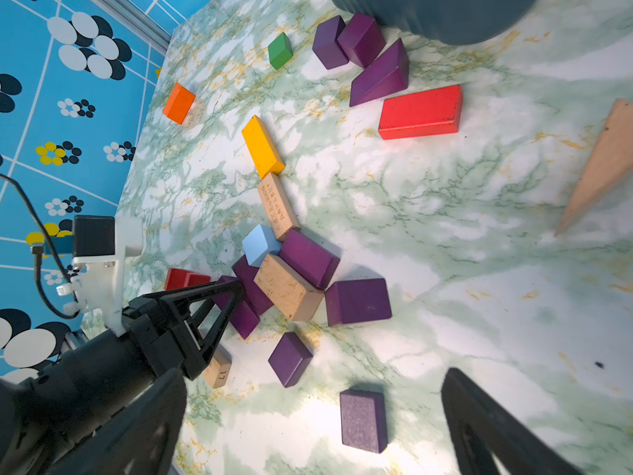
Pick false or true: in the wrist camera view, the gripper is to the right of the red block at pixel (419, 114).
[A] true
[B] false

B

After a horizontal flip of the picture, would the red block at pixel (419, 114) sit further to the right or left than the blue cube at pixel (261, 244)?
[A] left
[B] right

A

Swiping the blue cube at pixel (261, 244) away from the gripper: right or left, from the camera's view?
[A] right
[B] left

B

